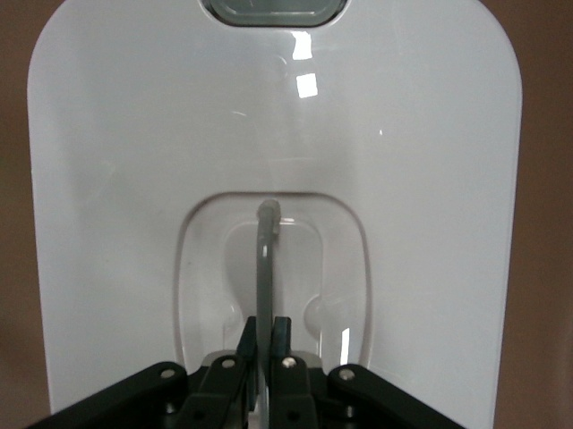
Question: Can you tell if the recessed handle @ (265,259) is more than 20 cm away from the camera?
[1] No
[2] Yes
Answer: [1] No

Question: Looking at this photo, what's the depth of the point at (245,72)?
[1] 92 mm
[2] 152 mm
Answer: [2] 152 mm

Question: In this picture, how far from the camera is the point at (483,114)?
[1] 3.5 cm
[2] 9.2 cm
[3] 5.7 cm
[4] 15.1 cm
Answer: [4] 15.1 cm

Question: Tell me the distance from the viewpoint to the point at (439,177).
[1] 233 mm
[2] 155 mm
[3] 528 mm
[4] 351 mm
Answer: [2] 155 mm

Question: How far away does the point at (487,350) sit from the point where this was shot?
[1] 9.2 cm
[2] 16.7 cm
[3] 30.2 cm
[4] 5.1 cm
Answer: [2] 16.7 cm

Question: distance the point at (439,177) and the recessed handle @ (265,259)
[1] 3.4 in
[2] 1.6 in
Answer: [1] 3.4 in

